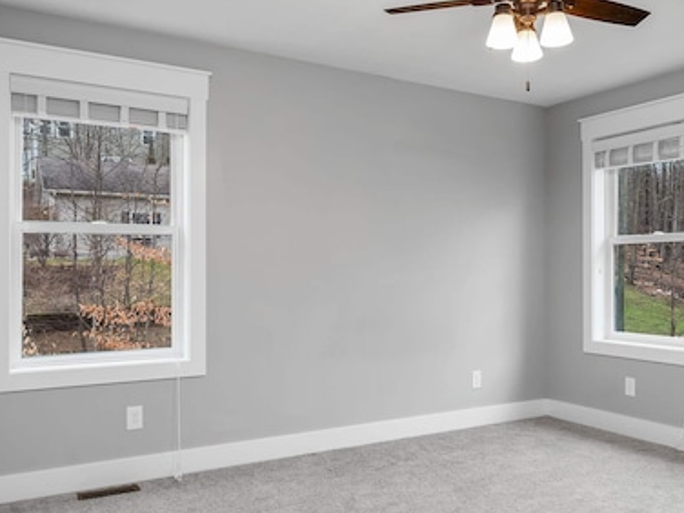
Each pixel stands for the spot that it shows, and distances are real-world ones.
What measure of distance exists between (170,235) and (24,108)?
0.97m

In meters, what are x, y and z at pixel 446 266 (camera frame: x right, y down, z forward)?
(0.76, 0.07, 4.99)

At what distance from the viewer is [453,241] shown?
5.03 m

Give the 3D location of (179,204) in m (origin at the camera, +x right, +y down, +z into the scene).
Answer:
(-0.94, -0.30, 4.24)

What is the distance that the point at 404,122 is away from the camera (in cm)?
485

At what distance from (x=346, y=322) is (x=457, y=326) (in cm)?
92

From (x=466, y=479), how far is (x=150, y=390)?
1840 millimetres

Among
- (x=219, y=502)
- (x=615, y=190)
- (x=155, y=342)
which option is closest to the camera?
(x=219, y=502)

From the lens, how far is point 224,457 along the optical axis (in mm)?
4151

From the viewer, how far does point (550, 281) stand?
538 cm

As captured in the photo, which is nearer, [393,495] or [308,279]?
[393,495]

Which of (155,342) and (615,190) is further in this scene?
(615,190)

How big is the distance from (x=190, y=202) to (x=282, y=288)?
0.75m

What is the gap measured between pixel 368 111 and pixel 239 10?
1279 mm

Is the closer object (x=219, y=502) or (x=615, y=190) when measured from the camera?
(x=219, y=502)

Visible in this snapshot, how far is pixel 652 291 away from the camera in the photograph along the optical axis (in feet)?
15.3

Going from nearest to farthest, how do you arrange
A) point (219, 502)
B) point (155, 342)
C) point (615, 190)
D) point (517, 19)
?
1. point (517, 19)
2. point (219, 502)
3. point (155, 342)
4. point (615, 190)

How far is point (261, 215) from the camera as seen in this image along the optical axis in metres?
4.33

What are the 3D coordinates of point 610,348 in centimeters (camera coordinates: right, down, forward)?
(192, 66, 478)

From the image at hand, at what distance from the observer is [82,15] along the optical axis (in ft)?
12.7

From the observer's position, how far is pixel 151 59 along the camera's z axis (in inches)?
161

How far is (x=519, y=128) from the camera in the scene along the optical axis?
210 inches

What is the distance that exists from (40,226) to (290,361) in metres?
1.57
